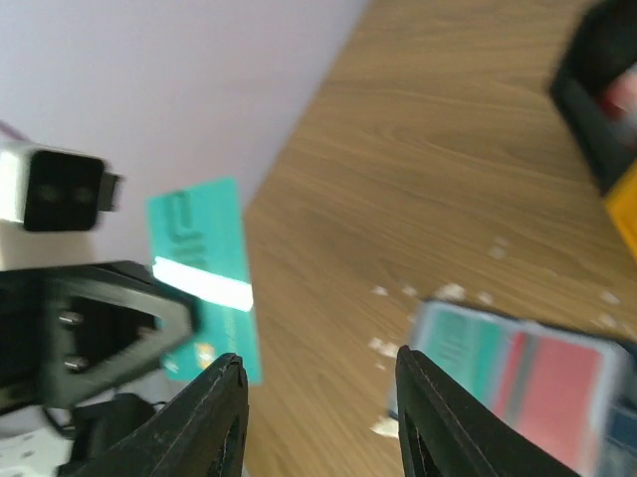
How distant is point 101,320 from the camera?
0.191 metres

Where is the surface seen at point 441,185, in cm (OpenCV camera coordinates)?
(12.0, -5.4, 38.5)

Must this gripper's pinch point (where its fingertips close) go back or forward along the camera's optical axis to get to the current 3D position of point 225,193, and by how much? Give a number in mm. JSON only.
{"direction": "forward", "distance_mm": 66}

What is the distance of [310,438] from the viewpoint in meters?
0.372

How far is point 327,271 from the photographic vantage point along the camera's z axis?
45.1 centimetres

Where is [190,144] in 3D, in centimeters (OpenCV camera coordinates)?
(-20.9, -15.5, 62.8)

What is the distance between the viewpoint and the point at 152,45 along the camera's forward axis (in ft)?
1.833

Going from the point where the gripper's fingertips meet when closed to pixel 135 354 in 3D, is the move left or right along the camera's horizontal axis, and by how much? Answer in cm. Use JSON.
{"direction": "left", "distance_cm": 8.2}

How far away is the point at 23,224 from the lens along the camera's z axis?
0.183 metres

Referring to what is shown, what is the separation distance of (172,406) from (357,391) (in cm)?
31.5

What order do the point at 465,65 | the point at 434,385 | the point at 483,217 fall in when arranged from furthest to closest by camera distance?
1. the point at 465,65
2. the point at 483,217
3. the point at 434,385

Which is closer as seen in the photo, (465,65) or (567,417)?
(567,417)

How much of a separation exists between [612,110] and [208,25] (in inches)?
21.35

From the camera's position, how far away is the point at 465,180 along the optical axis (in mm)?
367

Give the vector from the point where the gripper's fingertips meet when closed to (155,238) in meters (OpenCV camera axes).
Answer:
(-0.077, -0.034, 0.084)

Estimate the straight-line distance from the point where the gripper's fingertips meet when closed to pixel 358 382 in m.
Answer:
0.284

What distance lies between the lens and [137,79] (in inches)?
22.13

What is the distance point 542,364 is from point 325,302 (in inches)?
9.01

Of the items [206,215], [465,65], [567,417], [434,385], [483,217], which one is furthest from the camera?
[465,65]

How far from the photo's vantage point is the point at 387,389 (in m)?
0.336

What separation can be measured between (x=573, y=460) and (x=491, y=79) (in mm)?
342

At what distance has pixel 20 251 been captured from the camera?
187mm

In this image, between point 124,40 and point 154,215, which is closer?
point 154,215

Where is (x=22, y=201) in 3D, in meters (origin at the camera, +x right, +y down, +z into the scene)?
(-0.140, -0.018, 0.181)

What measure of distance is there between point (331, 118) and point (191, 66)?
231 millimetres

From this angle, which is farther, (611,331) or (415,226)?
(415,226)

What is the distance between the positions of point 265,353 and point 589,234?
1.160 ft
